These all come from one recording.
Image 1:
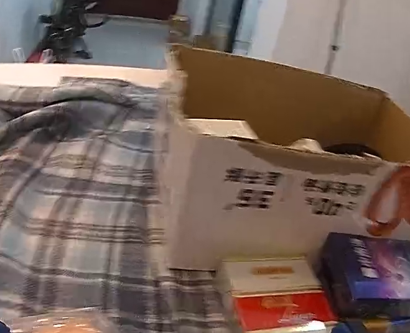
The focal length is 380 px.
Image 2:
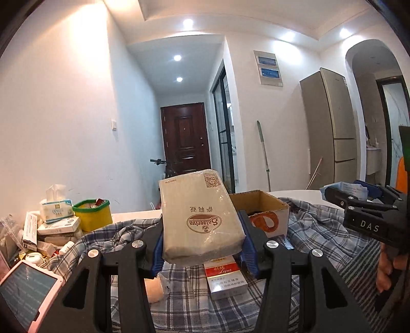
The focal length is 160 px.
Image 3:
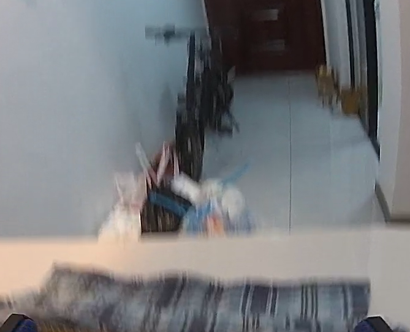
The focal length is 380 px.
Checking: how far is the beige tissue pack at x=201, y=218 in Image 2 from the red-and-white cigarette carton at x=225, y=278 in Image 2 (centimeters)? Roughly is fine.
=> 17 centimeters
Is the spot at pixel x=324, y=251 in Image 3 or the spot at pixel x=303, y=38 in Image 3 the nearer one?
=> The spot at pixel x=324, y=251 in Image 3
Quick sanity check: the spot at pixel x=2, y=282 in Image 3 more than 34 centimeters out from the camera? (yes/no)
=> Yes
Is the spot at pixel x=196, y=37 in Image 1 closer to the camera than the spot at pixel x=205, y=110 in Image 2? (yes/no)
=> Yes
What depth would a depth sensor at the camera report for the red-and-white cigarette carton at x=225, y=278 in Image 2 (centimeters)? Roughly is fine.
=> 20 centimeters
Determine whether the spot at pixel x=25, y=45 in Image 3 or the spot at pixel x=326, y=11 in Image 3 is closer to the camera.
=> The spot at pixel x=25, y=45 in Image 3
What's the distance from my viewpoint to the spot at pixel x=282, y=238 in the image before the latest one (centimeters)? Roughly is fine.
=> 25 centimeters
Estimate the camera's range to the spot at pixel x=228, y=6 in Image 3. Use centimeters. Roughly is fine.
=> 370 centimeters
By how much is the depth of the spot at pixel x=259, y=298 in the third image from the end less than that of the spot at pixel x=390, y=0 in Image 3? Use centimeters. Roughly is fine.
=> 99 centimeters
